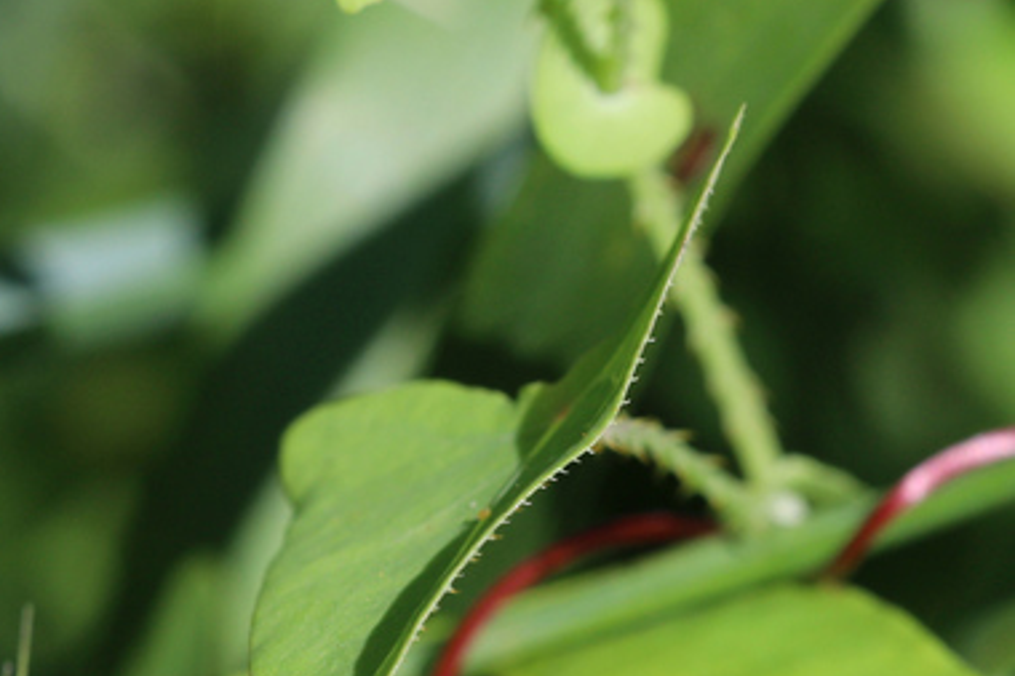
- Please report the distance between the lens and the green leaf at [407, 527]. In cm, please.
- Approx. 10.6 centimetres
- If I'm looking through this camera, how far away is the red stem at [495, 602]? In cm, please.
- Approx. 12.8 centimetres
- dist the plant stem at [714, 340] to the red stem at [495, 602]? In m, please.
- Approx. 0.019 metres
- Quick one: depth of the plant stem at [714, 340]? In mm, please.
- Approx. 125 millimetres
